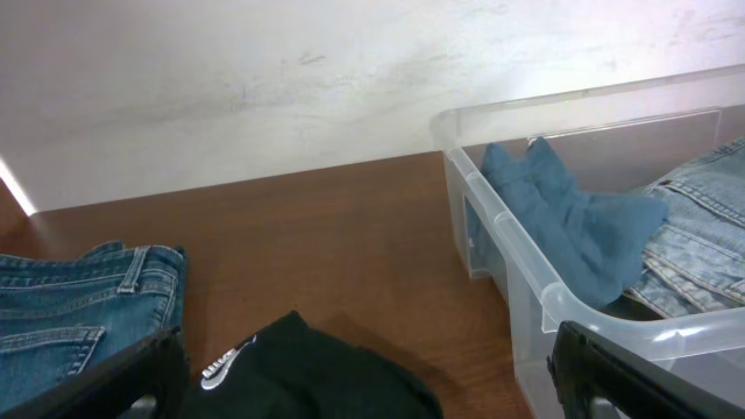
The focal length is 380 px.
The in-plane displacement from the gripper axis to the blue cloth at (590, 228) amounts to 0.170 m right and 0.070 m down.
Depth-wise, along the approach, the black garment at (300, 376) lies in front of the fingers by 0.097 m.
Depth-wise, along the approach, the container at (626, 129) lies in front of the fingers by 0.288 m.
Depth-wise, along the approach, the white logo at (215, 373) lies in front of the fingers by 0.094 m.
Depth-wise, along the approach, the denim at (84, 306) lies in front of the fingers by 0.188 m.
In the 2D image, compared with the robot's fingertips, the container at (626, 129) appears higher.
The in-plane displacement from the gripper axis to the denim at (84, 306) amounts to 0.256 m left and 0.150 m down.
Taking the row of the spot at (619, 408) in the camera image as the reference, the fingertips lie above it.
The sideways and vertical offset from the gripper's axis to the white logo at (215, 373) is 0.097 m left and 0.121 m down.
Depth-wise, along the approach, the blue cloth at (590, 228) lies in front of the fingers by 0.187 m.
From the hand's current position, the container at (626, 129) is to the right.
